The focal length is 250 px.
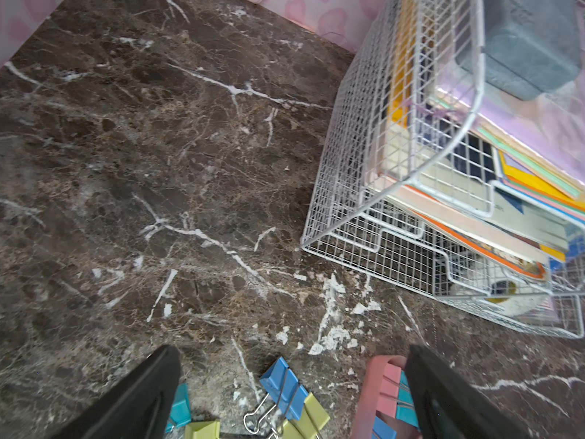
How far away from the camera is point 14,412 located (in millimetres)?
215

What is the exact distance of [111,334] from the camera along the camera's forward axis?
0.250m

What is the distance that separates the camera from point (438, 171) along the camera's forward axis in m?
0.162

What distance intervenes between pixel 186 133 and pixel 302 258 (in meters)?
0.225

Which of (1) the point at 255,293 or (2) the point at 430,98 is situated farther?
(1) the point at 255,293

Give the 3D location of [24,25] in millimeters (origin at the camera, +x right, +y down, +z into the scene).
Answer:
(-348, -237, 317)

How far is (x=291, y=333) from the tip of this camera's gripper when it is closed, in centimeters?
21.9

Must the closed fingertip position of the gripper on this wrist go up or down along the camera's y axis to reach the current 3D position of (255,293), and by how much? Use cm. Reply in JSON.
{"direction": "down", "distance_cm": 3.4}

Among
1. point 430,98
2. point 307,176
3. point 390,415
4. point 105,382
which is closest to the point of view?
point 430,98

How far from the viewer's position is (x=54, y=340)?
0.236m

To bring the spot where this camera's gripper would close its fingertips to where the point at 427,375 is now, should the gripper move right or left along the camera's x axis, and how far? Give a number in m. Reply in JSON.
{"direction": "right", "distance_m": 0.047}

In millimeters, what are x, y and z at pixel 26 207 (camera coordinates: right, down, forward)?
(-283, -12, 261)

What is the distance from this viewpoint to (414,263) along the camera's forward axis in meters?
0.373

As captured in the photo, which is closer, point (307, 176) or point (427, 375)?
point (427, 375)

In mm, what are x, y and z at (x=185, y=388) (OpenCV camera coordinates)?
(-108, 159, 247)

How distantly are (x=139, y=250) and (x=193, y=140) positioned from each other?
0.150 m

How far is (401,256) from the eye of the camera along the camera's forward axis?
0.374 metres

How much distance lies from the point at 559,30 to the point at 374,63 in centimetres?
16.0

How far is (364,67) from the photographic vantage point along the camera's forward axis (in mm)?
316

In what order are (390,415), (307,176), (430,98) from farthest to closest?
(307,176) > (390,415) > (430,98)

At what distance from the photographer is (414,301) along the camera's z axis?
1.179ft

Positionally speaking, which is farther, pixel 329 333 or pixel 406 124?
pixel 329 333

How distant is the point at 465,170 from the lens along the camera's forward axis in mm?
168

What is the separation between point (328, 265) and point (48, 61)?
1.436 ft

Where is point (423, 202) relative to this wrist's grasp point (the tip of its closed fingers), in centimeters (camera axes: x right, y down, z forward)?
(11.0, -6.4, 11.0)

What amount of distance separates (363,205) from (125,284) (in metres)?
0.258

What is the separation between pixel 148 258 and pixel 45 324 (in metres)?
0.102
